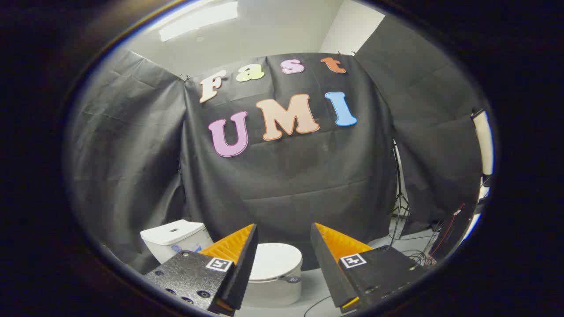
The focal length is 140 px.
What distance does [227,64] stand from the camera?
0.89 meters

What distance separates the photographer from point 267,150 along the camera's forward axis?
2.611 feet

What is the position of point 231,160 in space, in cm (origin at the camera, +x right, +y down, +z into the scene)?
(-32.6, -0.5, 79.9)

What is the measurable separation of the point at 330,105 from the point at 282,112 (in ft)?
1.03

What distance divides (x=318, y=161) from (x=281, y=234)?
53.9 cm

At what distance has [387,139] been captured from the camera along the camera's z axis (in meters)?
0.80

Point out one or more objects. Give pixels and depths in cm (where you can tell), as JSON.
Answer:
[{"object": "ceiling light", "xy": [198, 20]}, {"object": "toilet", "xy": [276, 265]}, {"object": "light stand", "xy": [400, 193]}, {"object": "black cloth wall", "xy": [291, 176], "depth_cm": 77.1}, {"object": "tank", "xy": [174, 237]}, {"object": "pale floor", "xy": [317, 286]}]

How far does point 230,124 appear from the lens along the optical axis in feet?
2.72

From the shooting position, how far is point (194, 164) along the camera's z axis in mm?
807

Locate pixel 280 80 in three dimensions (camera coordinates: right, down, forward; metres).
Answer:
(-0.037, -0.650, 0.846)

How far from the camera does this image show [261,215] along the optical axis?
0.75 m

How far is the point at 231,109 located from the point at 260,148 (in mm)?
387

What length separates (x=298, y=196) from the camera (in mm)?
756

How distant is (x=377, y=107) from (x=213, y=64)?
4.939 ft

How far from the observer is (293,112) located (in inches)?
32.19
